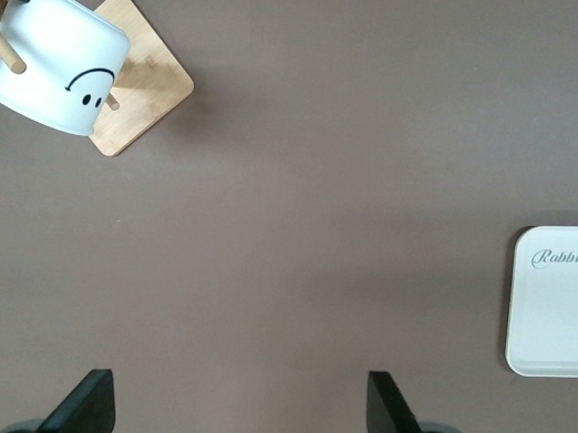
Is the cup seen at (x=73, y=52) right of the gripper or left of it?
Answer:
left
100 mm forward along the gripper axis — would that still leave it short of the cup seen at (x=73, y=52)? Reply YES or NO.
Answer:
YES
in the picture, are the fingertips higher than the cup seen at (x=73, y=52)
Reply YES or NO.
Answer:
NO
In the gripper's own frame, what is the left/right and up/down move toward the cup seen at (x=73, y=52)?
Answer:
left: 131 mm, up: 178 mm
